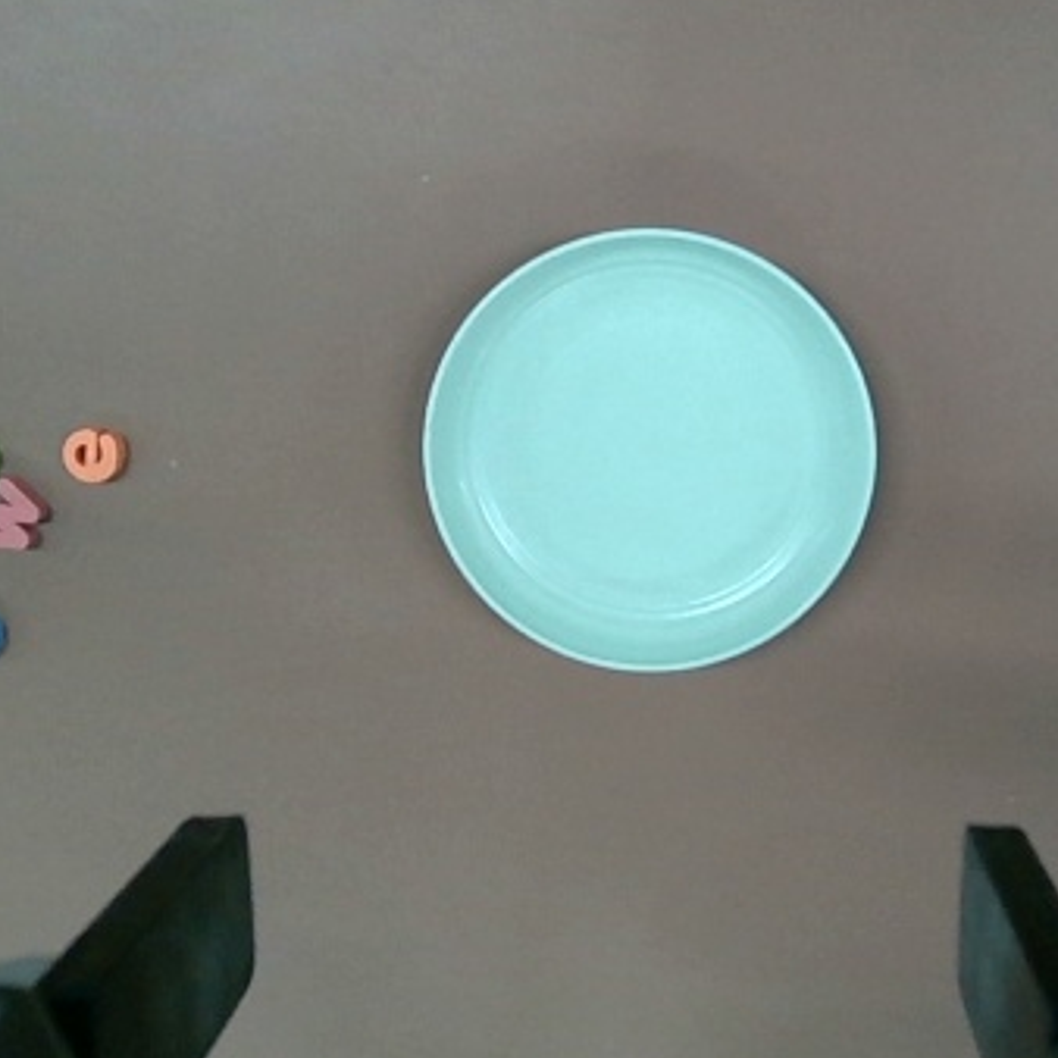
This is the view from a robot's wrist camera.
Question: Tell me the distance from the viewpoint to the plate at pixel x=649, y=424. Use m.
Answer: Around 0.551 metres.

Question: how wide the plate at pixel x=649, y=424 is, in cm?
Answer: I'd estimate 20.1 centimetres.

